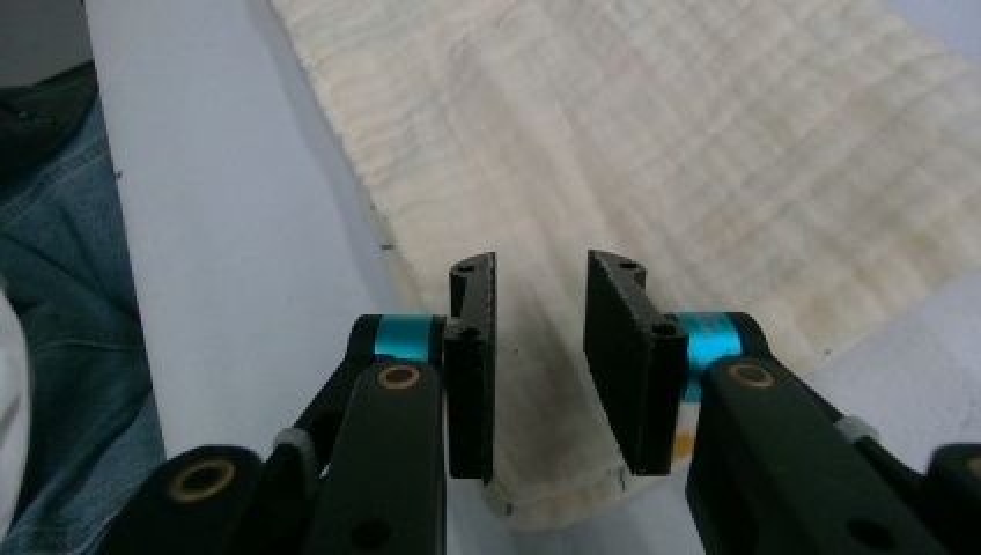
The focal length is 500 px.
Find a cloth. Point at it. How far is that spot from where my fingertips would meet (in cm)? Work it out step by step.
Where the fingertips would meet: pixel (529, 306), depth ≈ 11.2 cm
Cloth: pixel (734, 142), depth ≈ 12.0 cm
Forward = object depth - fingertip depth = 12.0 - 11.2 = 0.8 cm
Right of the fingertips ≈ 5.0 cm
Down from the fingertips ≈ -3.9 cm
Total distance = √(forward² + right² + down²) = √(0.8² + 5.0² + (-3.9)²) = 6.4 cm
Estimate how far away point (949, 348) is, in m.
0.104
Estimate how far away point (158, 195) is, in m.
0.161
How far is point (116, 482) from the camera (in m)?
0.201
